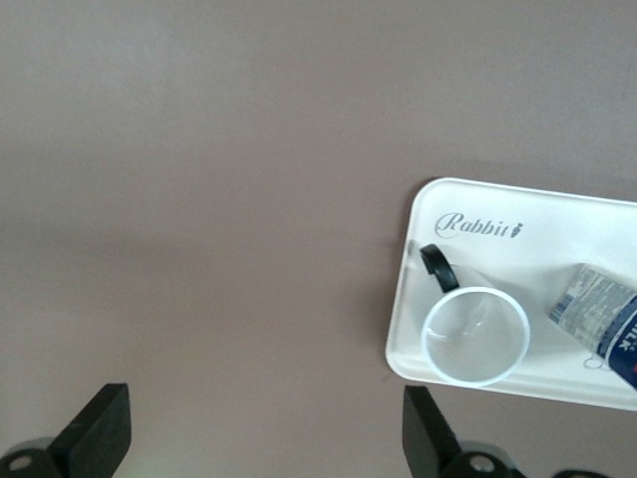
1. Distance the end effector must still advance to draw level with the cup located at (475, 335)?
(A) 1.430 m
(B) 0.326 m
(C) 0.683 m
(B) 0.326 m
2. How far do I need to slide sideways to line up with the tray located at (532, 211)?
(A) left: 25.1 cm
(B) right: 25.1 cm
(B) right: 25.1 cm
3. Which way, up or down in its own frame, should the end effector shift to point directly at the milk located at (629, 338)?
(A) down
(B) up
(A) down
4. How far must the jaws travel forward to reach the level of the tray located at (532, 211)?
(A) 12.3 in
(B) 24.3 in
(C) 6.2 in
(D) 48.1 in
(A) 12.3 in
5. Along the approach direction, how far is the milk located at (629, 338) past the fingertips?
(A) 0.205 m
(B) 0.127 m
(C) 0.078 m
(A) 0.205 m
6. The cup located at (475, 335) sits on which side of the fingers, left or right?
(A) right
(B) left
(A) right
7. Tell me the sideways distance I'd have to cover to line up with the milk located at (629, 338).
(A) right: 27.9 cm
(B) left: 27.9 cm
(A) right: 27.9 cm
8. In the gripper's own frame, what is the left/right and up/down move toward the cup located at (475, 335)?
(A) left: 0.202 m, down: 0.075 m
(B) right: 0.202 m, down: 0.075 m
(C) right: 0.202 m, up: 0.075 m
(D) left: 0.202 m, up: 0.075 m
(B) right: 0.202 m, down: 0.075 m
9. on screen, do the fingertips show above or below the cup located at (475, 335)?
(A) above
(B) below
(B) below
